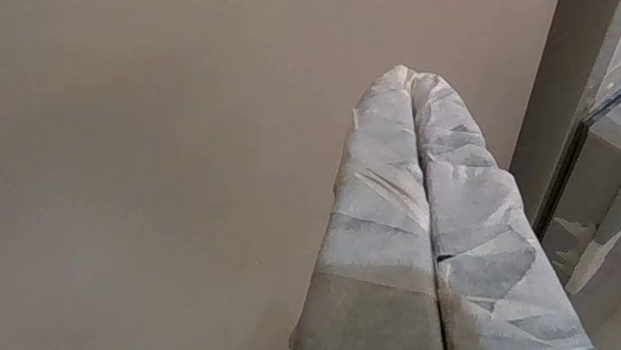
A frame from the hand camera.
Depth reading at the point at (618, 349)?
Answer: 1.021 m
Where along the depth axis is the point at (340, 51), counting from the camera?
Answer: 0.275 m
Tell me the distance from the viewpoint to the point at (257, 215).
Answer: 0.314 m
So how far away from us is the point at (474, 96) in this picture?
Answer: 0.390 m
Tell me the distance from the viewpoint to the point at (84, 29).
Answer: 0.196 m
